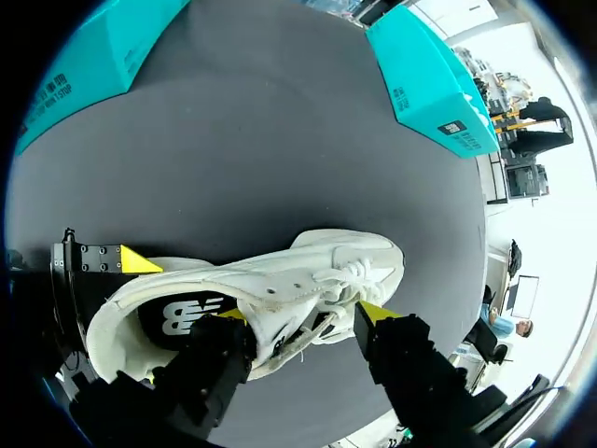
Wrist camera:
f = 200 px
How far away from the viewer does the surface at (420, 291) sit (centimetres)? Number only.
31.1
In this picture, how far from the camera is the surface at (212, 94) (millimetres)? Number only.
159
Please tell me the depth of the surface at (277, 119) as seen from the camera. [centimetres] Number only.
19.4
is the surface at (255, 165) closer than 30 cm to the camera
Yes.
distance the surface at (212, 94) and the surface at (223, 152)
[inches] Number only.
3.1
